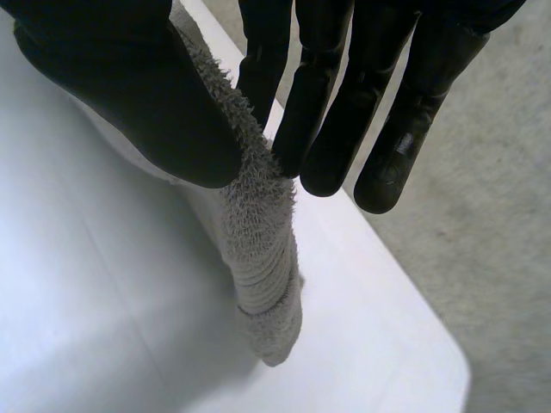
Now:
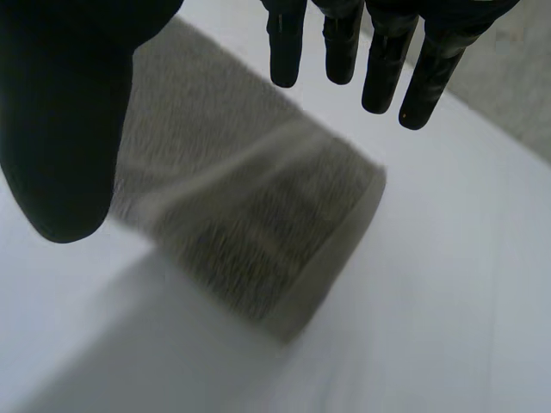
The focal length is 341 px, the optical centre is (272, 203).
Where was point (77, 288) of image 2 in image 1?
[44, 386]
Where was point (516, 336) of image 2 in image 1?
out of view
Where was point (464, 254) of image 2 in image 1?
out of view
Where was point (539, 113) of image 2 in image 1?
[458, 303]
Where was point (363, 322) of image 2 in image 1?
out of view
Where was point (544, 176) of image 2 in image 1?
[447, 359]
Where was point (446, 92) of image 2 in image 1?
[393, 259]
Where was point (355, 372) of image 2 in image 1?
out of view
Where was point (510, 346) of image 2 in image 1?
out of view
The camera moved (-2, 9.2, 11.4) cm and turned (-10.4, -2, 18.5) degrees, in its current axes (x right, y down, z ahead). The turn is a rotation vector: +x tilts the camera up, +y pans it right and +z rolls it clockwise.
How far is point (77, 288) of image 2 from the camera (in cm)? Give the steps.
In image 1: (44, 386)
Lens distortion: small
Corrected for the turn = (44, 386) rotated by (10.4, 2, -18.5) degrees = (132, 364)
Parallax in y = 364 - 288 = 76 px
Pixels from centre = 364 - 203 = 161 px
Depth = (focal length · move down - pixels from centre · move ahead) / parallax = (341 · 9.2 - 161 · 11.4) / 76 = (3137.2 - 1835.4) / 76 = 1301.8 / 76 = 17.1 cm
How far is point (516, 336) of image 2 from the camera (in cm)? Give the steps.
In image 1: out of view, so can't triangulate
Depth ≈ 25.5 cm
